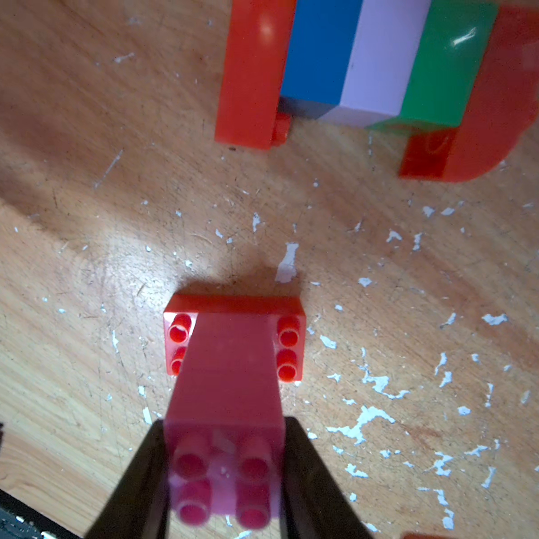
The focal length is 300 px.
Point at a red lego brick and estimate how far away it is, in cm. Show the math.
Location: (262, 19)
Edges: (223, 71), (283, 75)
Apparent span = sqrt((283 - 223)^2 + (75 - 71)^2) = 60 px
Physical span: about 1.9 cm
Distance from the camera = focal length * physical span / apparent span = 300 * 1.9 / 60 = 9.5 cm
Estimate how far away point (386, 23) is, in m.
0.089
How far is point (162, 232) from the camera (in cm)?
14.7
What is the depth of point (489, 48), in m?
0.089
